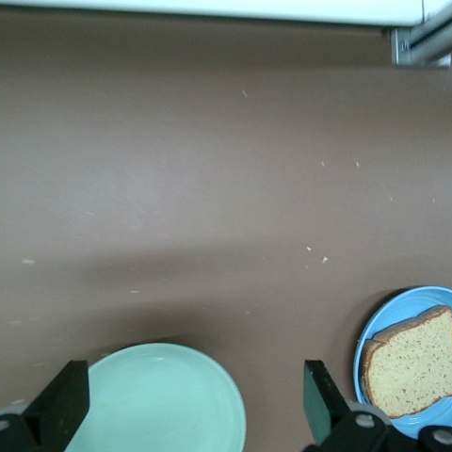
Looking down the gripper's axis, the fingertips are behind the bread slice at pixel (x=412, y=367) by 11 in.
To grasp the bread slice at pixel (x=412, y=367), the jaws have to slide right.
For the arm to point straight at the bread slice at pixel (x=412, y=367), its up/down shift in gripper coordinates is 5 in down.
